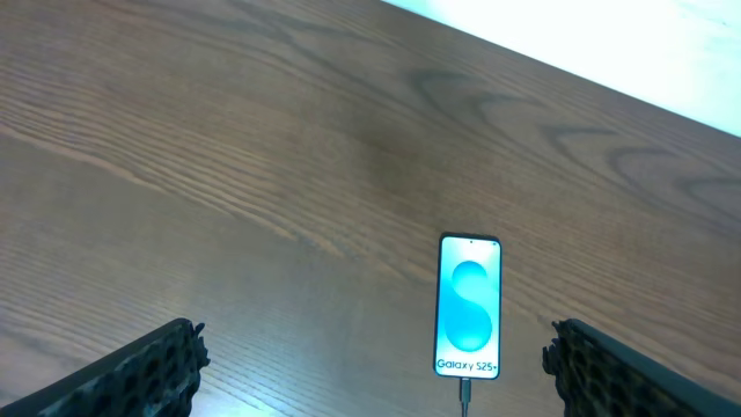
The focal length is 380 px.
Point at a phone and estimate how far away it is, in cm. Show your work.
Position in the image: (469, 261)
Edge pixels: (466, 376), (472, 235)
Size in pixels = √((472 − 466)² + (376 − 235)²) = 141 px
True size ≈ 15.9 cm
Depth = focal length × true size ÷ size in pixels = 380 × 15.9 ÷ 141 = 42.9 cm
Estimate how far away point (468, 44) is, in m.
0.519
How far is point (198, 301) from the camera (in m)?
0.412
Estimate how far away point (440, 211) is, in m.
0.463
